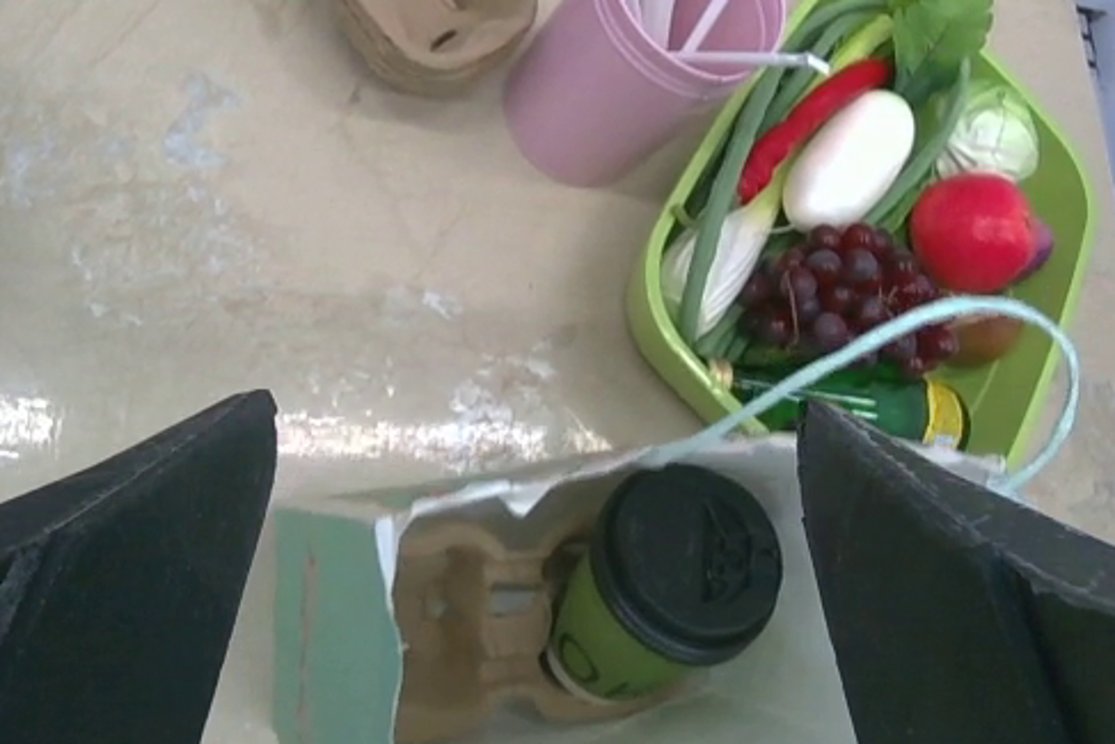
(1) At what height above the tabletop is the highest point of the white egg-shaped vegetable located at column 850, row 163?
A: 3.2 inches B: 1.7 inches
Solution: A
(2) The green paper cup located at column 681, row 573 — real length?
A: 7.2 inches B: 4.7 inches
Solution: B
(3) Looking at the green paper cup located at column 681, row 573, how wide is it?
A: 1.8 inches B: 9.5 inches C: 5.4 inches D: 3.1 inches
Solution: D
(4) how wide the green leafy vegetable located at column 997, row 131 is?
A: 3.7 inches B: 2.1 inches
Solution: B
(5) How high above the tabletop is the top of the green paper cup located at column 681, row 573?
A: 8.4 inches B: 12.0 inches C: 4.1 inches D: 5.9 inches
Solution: D
